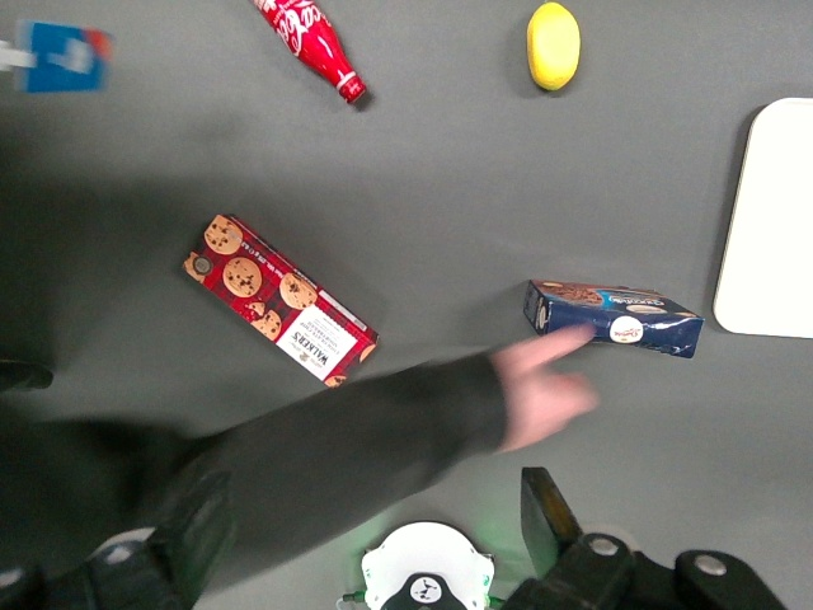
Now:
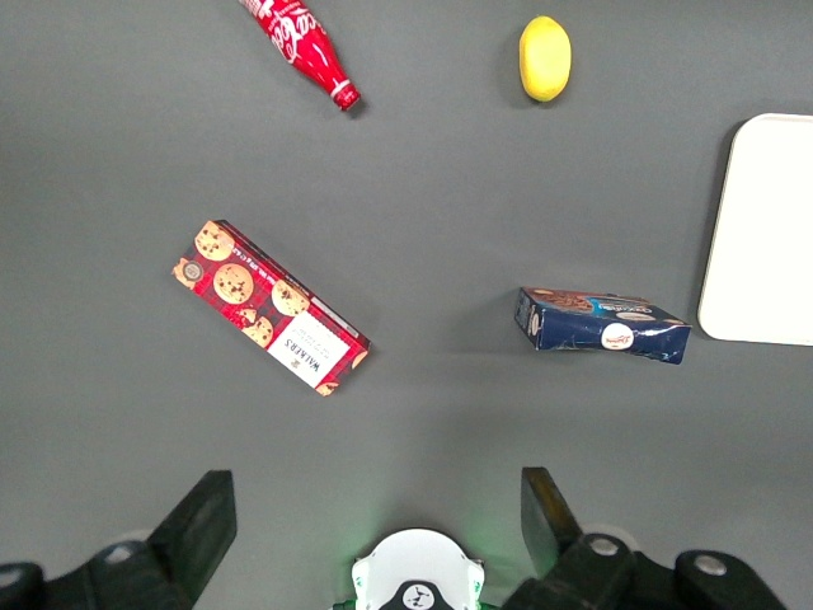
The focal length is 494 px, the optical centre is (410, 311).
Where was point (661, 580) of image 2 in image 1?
on the gripper
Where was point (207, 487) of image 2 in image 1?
on the gripper
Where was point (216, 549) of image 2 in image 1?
on the gripper
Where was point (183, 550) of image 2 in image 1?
on the gripper
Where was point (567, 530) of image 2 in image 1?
on the gripper
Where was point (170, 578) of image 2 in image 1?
on the gripper
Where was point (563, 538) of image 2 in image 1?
on the gripper
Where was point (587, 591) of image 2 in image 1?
on the gripper
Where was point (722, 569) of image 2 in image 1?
on the gripper
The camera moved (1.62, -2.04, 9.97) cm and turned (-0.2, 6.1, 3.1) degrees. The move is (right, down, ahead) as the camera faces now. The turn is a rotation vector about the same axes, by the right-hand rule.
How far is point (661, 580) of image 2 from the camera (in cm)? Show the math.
Match in image 1: it moves with the camera, so can't triangulate
Depth ≈ 10.0 cm
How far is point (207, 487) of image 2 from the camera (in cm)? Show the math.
Match in image 1: it moves with the camera, so can't triangulate
Depth ≈ 13.6 cm
